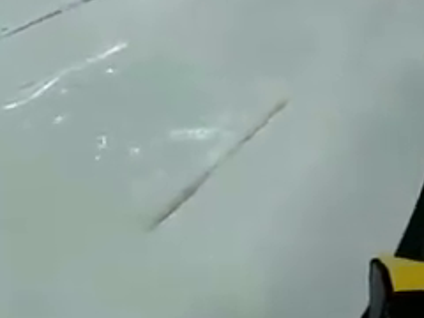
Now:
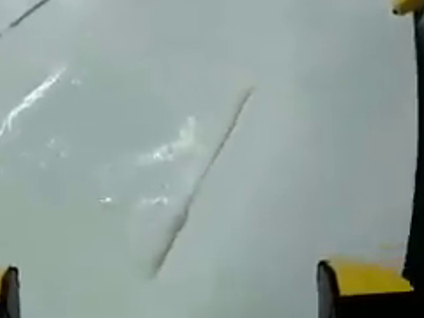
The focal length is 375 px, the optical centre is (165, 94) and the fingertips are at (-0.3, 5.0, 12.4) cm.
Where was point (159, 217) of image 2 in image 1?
[169, 187]
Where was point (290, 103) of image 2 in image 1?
[318, 121]
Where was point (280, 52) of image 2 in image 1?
[320, 76]
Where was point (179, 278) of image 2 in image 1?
[174, 243]
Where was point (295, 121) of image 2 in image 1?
[318, 136]
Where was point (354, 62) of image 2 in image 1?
[385, 98]
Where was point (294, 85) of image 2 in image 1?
[326, 108]
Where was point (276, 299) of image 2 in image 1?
[268, 285]
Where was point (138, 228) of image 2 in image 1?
[148, 192]
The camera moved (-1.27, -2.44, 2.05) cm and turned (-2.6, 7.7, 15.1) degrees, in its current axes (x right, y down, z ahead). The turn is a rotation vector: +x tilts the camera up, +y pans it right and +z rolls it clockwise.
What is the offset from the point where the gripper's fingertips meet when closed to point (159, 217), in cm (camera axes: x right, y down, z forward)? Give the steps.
Match in image 1: (169, 187)
Lens distortion: small
With the camera's turn undone = (169, 187) rotated by (2.6, -7.7, -15.1) degrees = (141, 172)
Shift in y = 172 - 217 = -45 px
Pixels from centre = 172 - 94 = 78 px
Depth = (focal length * move down - pixels from centre * move ahead) / shift = (375 * (-2.44) - 78 * 2.05) / (-45) = (-915 - 159.9) / (-45) = -1074.9 / (-45) = 23.9 cm
Right of the camera ≈ -0.4 cm
Down from the camera ≈ 8.2 cm
From the fingertips = (right, down, depth) - fingertips = (-0.4, 8.2, 23.9) - (-0.3, 5.0, 12.4) = (-0.1, 3.2, 11.5) cm
Is that point where the fingertips would close? no
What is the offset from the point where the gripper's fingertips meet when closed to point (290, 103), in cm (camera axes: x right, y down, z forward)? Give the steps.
Match in image 1: (318, 121)
Lens distortion: significant, but it mostly cancels in the depth
With the camera's turn undone = (318, 121) rotated by (2.6, -7.7, -15.1) degrees = (262, 71)
Shift in y = 71 - 103 = -32 px
Pixels from centre = 71 - 94 = -23 px
Depth = (focal length * move down - pixels from centre * move ahead) / shift = (375 * (-2.44) - (-23) * 2.05) / (-32) = (-915 - (-47.15)) / (-32) = -867.85 / (-32) = 27.1 cm
Right of the camera ≈ 9.4 cm
Down from the camera ≈ 0.7 cm
From the fingertips = (right, down, depth) - fingertips = (9.4, 0.7, 27.1) - (-0.3, 5.0, 12.4) = (9.7, -4.3, 14.7) cm
Is that point where the fingertips would close? no
